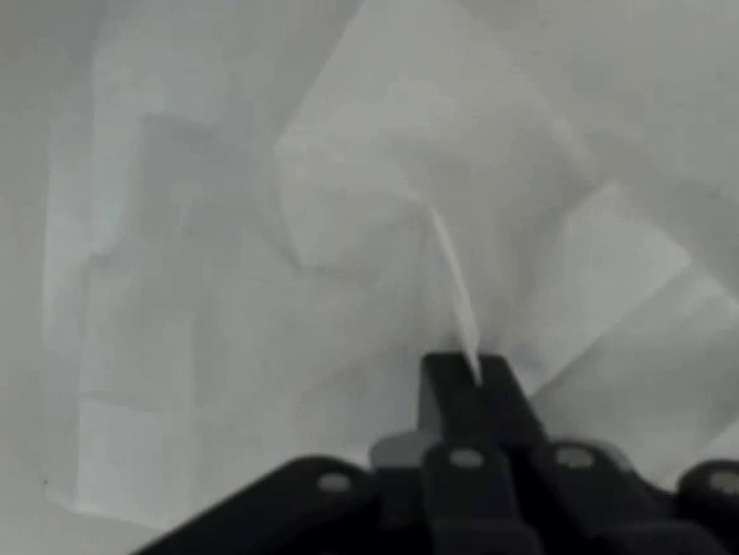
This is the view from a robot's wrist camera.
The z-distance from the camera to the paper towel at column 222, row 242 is 18.1 centimetres.
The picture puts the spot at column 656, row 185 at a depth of 17.4 centimetres.
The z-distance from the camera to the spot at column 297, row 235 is 17.6 centimetres.
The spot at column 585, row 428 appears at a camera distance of 16.7 centimetres.
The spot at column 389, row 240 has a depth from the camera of 17.2 centimetres.
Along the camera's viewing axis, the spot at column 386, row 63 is 17.8 centimetres out.
